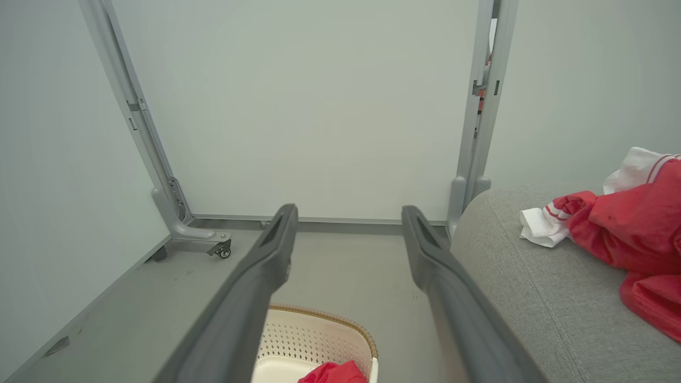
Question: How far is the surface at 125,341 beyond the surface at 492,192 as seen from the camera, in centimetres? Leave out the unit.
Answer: 14.5

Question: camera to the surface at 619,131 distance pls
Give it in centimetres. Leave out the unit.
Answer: 63.8

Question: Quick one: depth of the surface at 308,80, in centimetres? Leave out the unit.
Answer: 70.9

